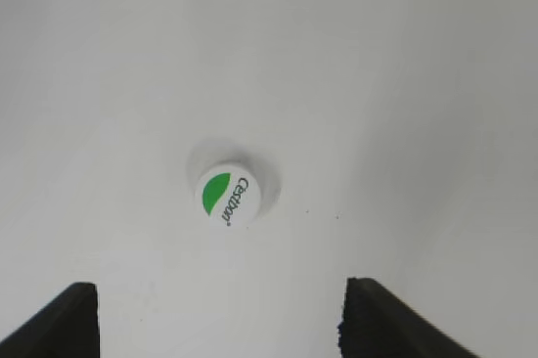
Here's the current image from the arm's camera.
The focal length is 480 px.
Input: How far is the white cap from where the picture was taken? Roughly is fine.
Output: approximately 0.21 m
